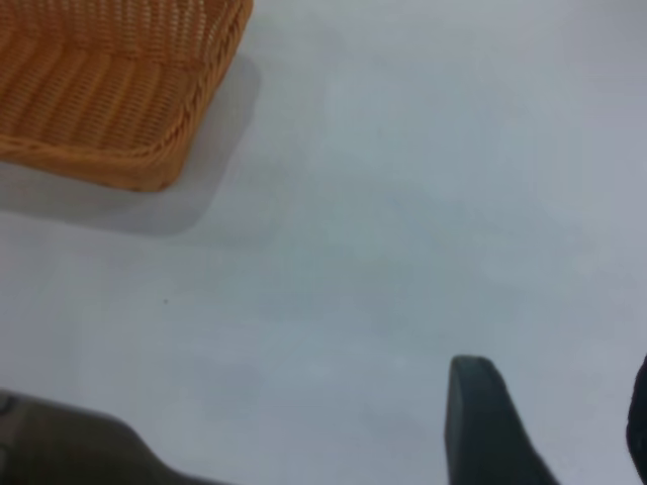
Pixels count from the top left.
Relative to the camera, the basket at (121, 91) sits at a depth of 53.2cm.
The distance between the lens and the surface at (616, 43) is 60.4cm.
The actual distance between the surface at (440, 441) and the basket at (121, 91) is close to 38.2cm.
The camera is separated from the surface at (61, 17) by 53.8cm.
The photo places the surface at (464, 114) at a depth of 55.0cm.
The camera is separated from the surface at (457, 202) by 50.4cm.
